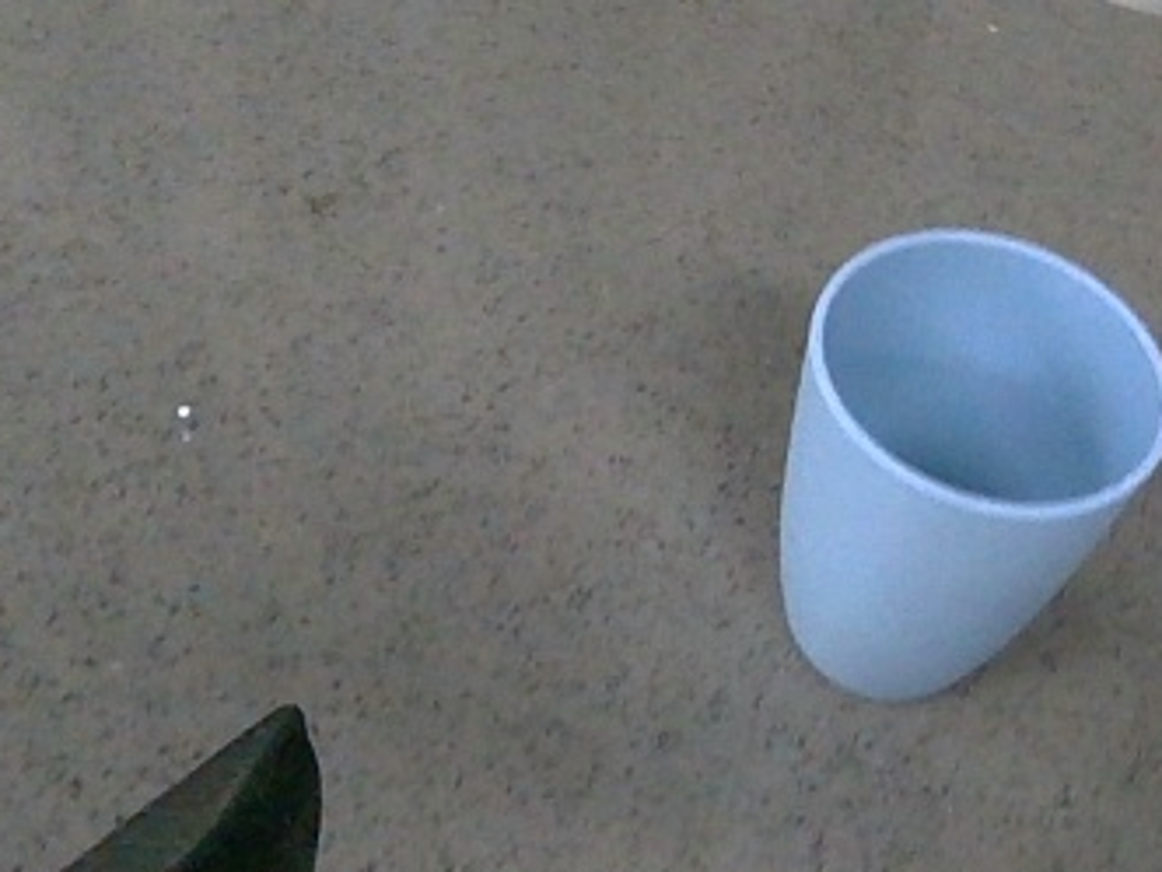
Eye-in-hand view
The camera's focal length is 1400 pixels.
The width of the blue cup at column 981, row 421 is 6.9 cm.
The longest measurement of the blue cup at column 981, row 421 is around 11.2 cm.
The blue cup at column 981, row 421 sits 35.0 cm from the camera.
